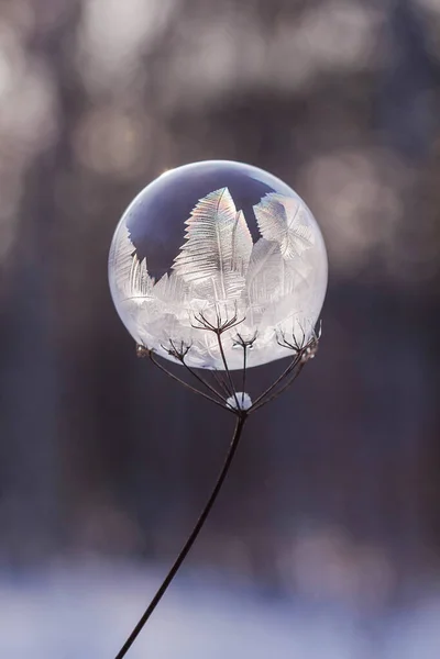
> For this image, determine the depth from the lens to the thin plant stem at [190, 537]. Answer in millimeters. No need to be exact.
about 238 mm
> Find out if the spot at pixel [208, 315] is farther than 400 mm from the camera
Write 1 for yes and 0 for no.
0
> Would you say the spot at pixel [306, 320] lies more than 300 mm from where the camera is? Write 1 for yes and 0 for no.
0
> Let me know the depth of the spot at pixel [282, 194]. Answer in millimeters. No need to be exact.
about 236 mm
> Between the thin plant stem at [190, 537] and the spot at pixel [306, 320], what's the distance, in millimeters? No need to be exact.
about 57 mm
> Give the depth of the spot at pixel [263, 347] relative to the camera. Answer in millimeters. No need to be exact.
about 237 mm
